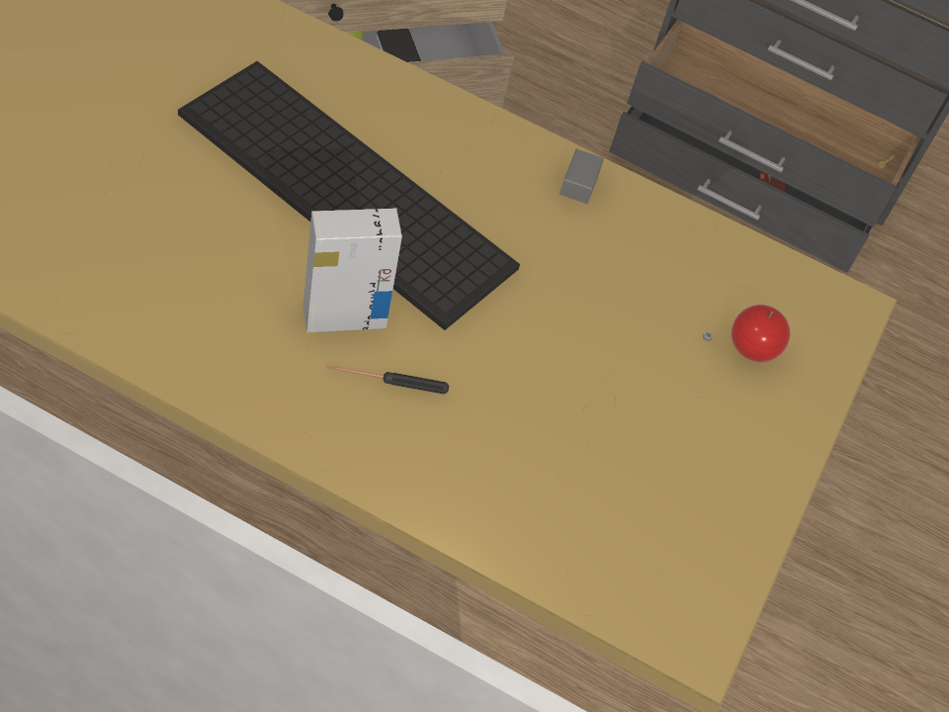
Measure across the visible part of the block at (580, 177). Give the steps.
True size ≈ 6.2 cm
Endpoints: (573, 199), (589, 153)
Size in the image = √((589 − 573)² + (199 − 153)²) = 49 px
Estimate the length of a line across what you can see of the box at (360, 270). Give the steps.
True size ≈ 9.4 cm
Endpoints: (306, 266), (395, 274)
Size in the image = √((395 − 306)² + (274 − 266)²) = 89 px
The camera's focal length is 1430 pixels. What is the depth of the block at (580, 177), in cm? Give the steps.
Depth = focal length × true size ÷ size in the image = 1430 × 6.2 ÷ 49 = 180.9 cm
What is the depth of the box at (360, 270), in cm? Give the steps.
Depth = focal length × true size ÷ size in the image = 1430 × 9.4 ÷ 89 = 151.0 cm
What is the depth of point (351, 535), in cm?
240.2
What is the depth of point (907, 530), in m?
2.580
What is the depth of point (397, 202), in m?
1.670
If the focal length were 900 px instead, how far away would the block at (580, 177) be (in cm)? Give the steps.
Depth = focal length × true size ÷ size in the image = 900 × 6.2 ÷ 49 = 113.9 cm
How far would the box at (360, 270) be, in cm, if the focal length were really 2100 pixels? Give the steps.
Depth = focal length × true size ÷ size in the image = 2100 × 9.4 ÷ 89 = 221.8 cm
